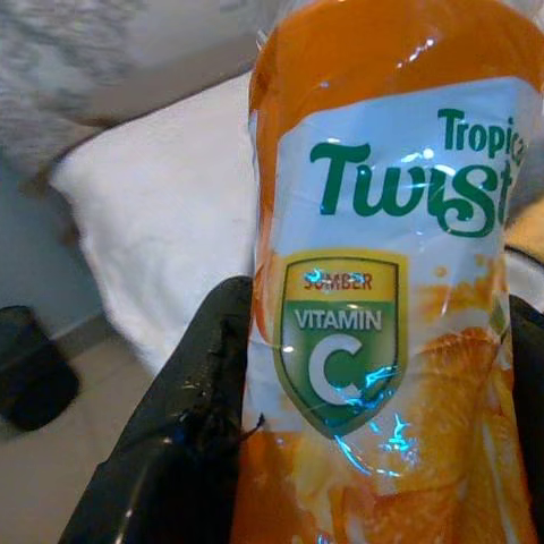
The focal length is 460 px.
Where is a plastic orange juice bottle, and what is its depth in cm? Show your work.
Position in the image: (394, 108)
Edge pixels: (257, 268), (503, 274)
Size in the image = √((503 − 257)² + (274 − 268)²) = 246 px
Actual size ≈ 3.6 cm
Distance = focal length × actual size ÷ size in the image = 460 × 3.6 ÷ 246 = 6.7 cm
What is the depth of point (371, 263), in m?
0.061
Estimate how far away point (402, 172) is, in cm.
6.2
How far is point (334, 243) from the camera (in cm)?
6.2
